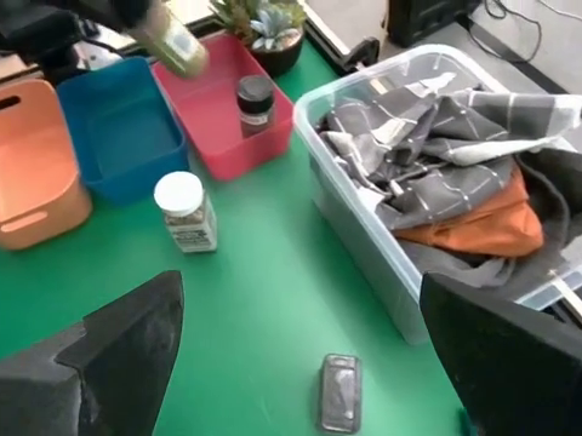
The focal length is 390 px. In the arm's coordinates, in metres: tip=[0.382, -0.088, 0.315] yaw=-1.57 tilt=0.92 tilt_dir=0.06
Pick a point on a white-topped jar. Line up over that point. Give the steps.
White-topped jar: at (183, 201)
Going straight down, the gripper lands at: (302, 415)
Gap right in the picture ≈ -0.105 m
Gap up in the picture ≈ 0.171 m
Picture right, in the arm's axes = (cos(yaw), sin(yaw)) = (cos(-1.57), sin(-1.57)) = (0.001, -1.000)
Picture up, in the arm's axes = (-sin(yaw), cos(yaw)) = (1.000, 0.001)
Move = gap right * picture right + gap up * picture up = -0.105 * (0.001, -1.000) + 0.171 * (1.000, 0.001) = (0.171, 0.105) m
Goal = tip + move = (0.382, -0.088) + (0.171, 0.105) = (0.553, 0.017) m
Length of the move = sqrt(0.171^2 + 0.105^2) = 0.201 m
Lined up already (within 0.02 m)? 0.201 >= 0.02, so no
